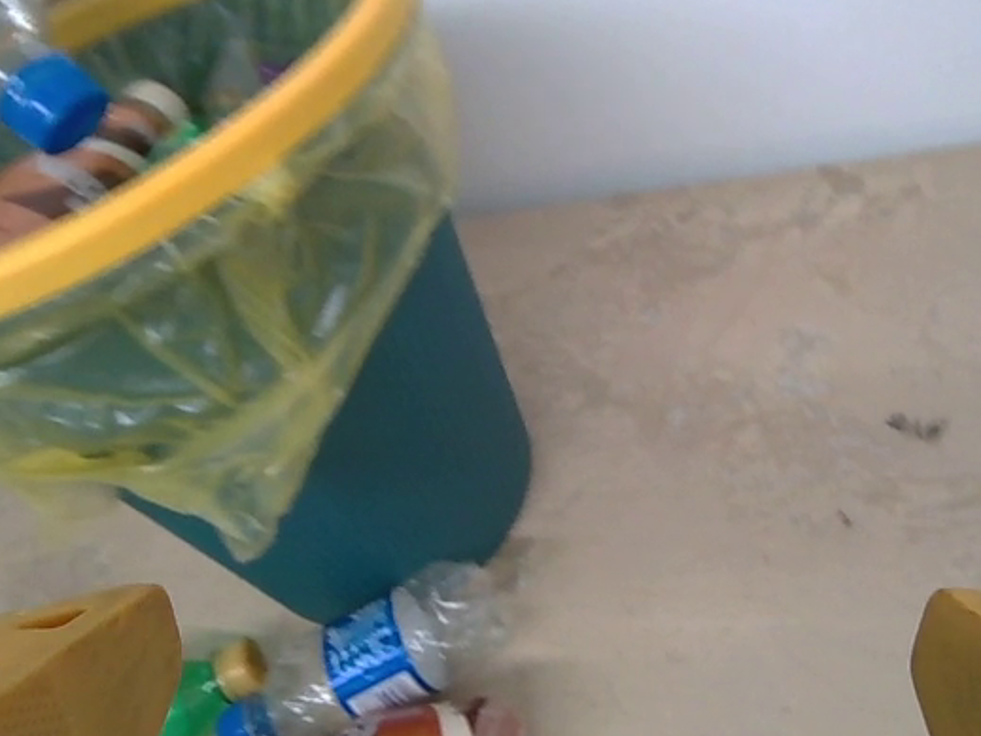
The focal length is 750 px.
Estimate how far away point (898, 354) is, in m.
0.464
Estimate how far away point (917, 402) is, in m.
0.437
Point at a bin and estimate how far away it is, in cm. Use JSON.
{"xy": [248, 345], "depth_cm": 25.1}
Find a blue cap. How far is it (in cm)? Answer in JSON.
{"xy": [50, 103], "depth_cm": 24.5}
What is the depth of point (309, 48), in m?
0.392
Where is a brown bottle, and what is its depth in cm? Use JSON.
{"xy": [38, 190], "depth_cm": 32.0}
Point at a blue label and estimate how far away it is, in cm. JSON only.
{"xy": [369, 670], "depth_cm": 36.3}
